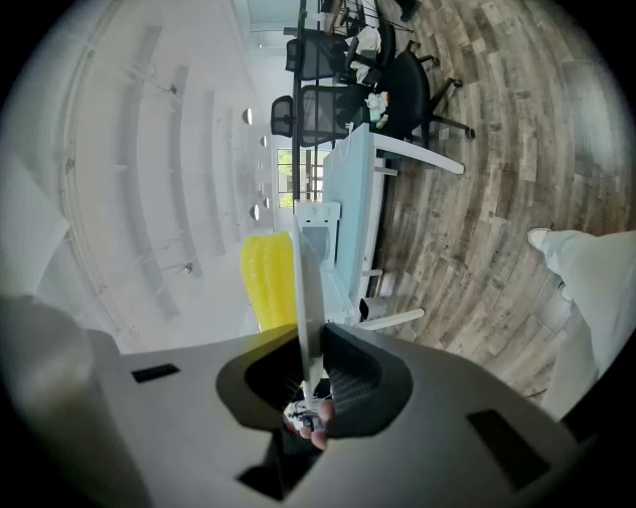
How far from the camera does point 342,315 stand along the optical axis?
685 millimetres

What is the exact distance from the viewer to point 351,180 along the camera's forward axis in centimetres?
68.2

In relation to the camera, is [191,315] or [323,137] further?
[191,315]

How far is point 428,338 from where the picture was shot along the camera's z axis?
104.9 cm

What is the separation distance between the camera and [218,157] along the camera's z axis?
394.8cm

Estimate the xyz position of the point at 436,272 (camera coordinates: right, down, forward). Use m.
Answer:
(0.921, 0.146, 1.008)

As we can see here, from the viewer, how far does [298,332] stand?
89 millimetres

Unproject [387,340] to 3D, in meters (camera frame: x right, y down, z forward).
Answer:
(0.038, 0.048, 0.073)

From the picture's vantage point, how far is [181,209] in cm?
286.9

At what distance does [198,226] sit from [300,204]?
4.246 m

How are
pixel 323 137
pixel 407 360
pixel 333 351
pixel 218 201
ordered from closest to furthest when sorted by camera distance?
pixel 407 360 → pixel 333 351 → pixel 323 137 → pixel 218 201

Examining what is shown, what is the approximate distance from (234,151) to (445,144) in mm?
6229

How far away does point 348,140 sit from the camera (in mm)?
656

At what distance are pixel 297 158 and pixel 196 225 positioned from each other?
3.757 metres

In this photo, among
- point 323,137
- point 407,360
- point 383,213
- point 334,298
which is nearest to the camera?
point 407,360

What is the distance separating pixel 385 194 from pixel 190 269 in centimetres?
323.6

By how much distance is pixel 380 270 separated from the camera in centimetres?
177.8

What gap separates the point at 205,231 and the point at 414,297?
505.2 cm

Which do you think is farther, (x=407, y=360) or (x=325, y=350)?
(x=325, y=350)

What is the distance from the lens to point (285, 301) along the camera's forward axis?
0.340ft

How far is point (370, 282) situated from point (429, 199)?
131.7 cm

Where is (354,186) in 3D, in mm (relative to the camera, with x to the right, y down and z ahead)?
(169, -311, 654)

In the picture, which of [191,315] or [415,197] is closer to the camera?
[415,197]
